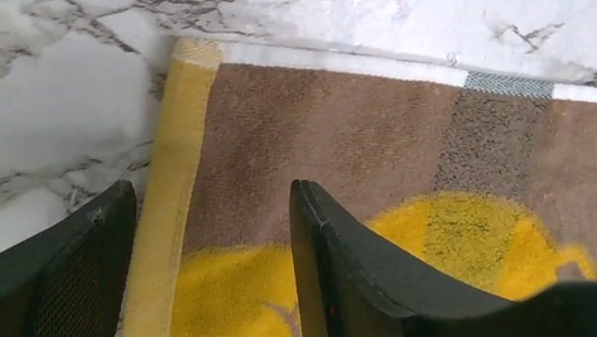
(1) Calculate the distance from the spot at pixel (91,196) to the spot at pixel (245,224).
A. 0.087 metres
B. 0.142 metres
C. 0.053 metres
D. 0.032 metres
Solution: C. 0.053 metres
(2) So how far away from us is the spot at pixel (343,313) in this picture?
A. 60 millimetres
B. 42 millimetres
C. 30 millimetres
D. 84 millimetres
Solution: D. 84 millimetres
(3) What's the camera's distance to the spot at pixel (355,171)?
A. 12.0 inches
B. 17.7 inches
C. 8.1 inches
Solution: C. 8.1 inches
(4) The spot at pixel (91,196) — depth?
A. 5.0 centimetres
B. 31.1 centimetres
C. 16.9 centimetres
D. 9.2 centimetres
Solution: C. 16.9 centimetres
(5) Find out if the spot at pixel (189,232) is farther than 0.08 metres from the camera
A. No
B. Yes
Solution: B. Yes
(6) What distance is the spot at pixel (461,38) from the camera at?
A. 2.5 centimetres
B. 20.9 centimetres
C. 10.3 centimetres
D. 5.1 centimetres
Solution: B. 20.9 centimetres
